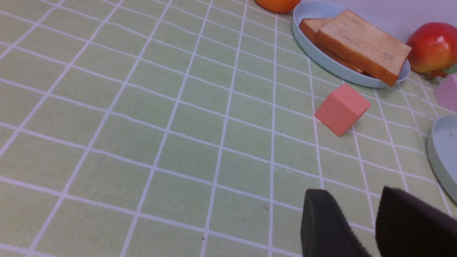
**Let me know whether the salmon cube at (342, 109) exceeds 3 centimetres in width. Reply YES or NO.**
YES

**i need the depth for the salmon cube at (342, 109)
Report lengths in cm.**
32.1

